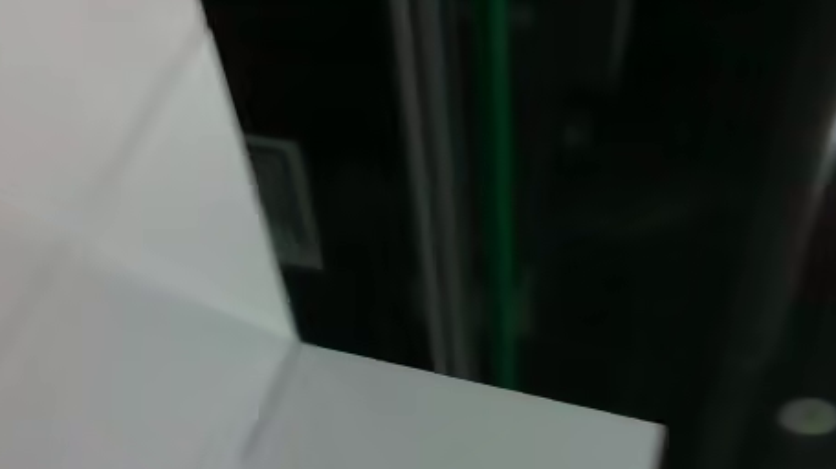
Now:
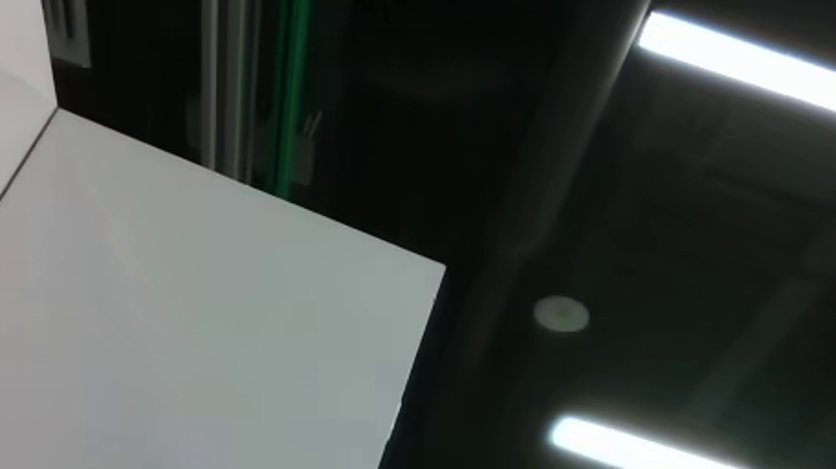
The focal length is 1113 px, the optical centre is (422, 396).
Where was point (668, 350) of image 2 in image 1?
out of view
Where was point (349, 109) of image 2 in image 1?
[559, 254]
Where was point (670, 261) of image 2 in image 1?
out of view
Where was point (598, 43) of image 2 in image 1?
[799, 152]
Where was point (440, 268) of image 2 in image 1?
[659, 431]
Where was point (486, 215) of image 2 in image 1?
[711, 332]
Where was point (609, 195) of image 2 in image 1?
out of view
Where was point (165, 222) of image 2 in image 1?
[399, 428]
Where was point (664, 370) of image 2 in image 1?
out of view
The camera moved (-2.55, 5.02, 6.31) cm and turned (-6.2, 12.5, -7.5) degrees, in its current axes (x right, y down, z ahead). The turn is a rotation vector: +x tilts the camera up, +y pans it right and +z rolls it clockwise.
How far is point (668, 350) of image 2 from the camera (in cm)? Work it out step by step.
Match in image 1: out of view, so can't triangulate
Depth ≈ 363.0 cm
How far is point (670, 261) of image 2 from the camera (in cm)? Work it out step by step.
Match in image 1: out of view, so can't triangulate
Depth ≈ 329.7 cm
